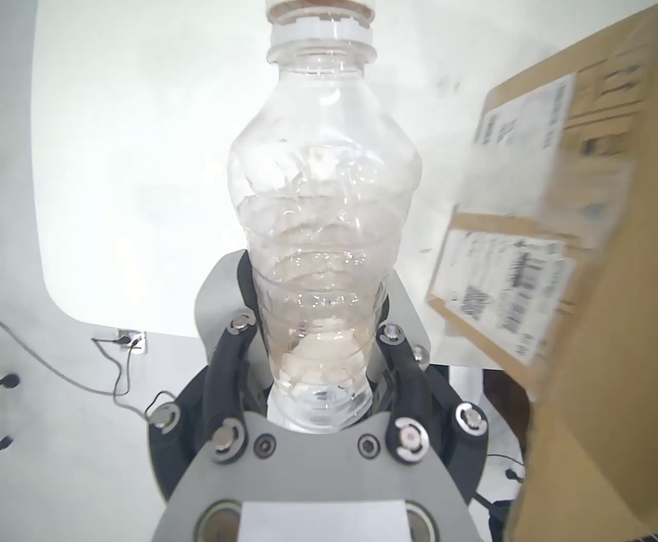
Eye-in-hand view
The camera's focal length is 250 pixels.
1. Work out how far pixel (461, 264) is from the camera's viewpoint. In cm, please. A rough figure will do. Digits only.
24
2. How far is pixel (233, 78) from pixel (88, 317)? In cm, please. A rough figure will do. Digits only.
31
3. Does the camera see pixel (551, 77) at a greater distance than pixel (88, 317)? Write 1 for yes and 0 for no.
0
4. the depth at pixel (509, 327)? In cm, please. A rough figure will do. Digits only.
18
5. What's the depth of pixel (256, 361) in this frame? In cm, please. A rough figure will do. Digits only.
9
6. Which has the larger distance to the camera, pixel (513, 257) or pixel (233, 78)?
pixel (233, 78)
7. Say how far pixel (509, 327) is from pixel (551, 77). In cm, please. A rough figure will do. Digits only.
19
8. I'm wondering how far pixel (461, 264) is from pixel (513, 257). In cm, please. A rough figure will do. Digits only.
6
